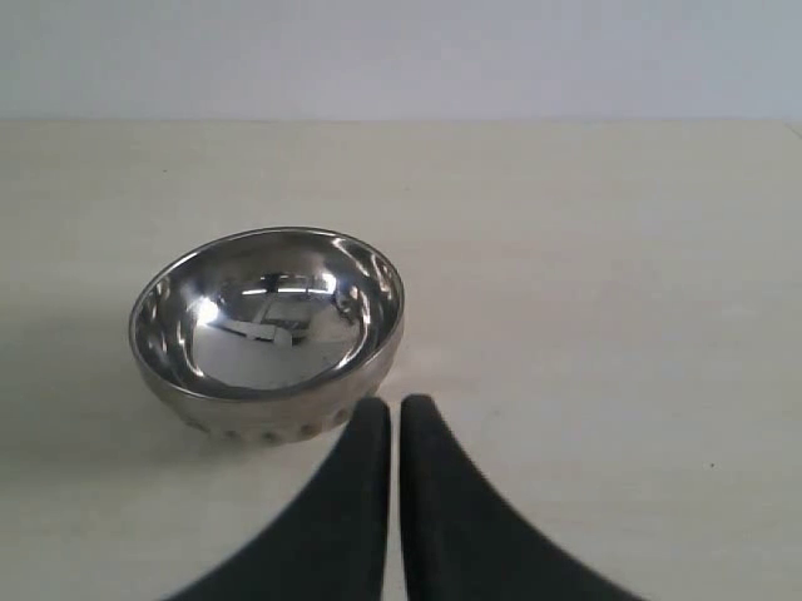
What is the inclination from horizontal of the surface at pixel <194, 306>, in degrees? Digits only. 49
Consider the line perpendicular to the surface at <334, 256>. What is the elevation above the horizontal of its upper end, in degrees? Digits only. 24
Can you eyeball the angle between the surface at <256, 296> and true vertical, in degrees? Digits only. 70
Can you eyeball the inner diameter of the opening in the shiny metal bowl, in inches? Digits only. 4.9
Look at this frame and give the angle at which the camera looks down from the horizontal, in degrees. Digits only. 39
